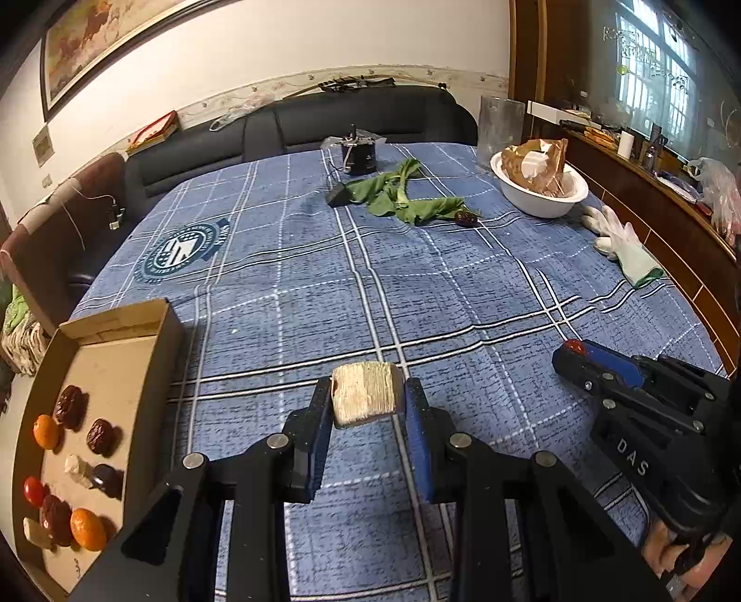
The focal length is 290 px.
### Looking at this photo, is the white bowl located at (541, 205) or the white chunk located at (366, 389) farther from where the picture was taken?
the white bowl

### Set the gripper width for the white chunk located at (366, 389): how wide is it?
~2.8 cm

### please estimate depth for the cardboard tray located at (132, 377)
~18.4 cm

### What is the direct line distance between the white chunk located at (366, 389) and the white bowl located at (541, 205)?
~33.9 cm

